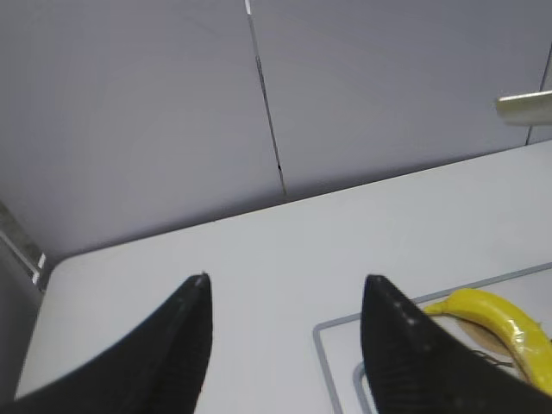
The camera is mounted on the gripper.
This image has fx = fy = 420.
* **forward gripper travel left to the banana:** 27.9 cm
* **the banana lateral displacement from the jaws:** Right: 21.1 cm
